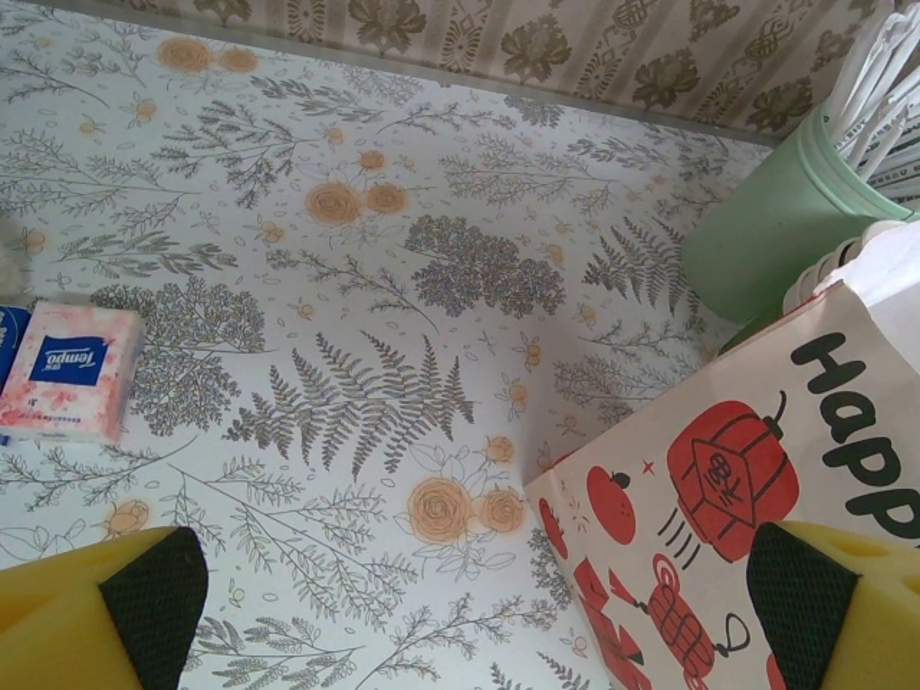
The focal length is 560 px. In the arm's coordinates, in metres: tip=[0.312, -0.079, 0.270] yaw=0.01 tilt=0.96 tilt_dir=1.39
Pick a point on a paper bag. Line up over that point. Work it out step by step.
Paper bag: at (797, 427)
Where the gripper would land: (351, 613)
Offset right in the image ≈ 0.106 m
Offset up in the image ≈ 0.040 m
Image right, in the arm's axes = (cos(yaw), sin(yaw)) = (cos(0.01), sin(0.01)) = (1.000, 0.010)
Image up, in the arm's axes = (-sin(yaw), cos(yaw)) = (-0.010, 1.000)
Move = offset right · image right + offset up · image up = 0.106 · (1.000, 0.010) + 0.040 · (-0.010, 1.000) = (0.106, 0.041) m
New position = tip + move = (0.312, -0.079) + (0.106, 0.041) = (0.418, -0.038) m
Distance to move = √(0.106² + 0.041²) = 0.114 m
Lined up to begin with (within 0.02 m)? 0.114 ≥ 0.02, so no
